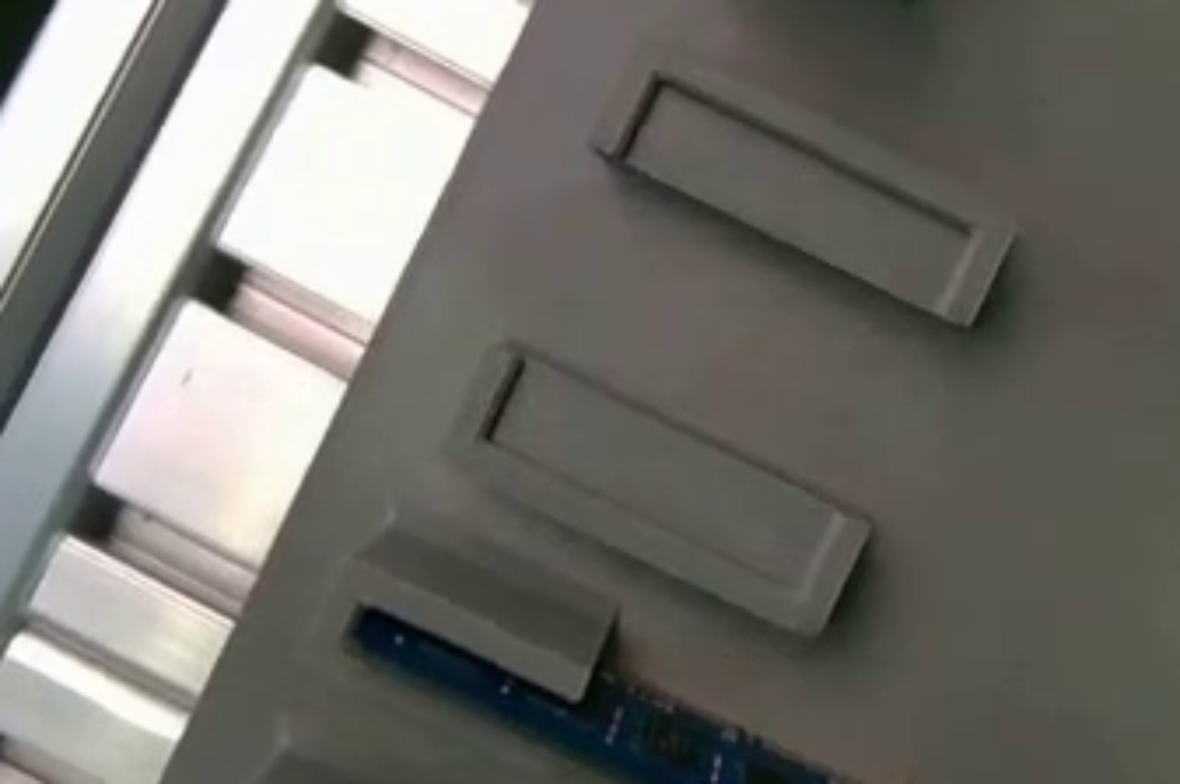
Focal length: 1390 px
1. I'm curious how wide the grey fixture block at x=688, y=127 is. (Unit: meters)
0.017 meters
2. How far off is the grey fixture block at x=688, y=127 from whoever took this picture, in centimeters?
19.1 centimeters
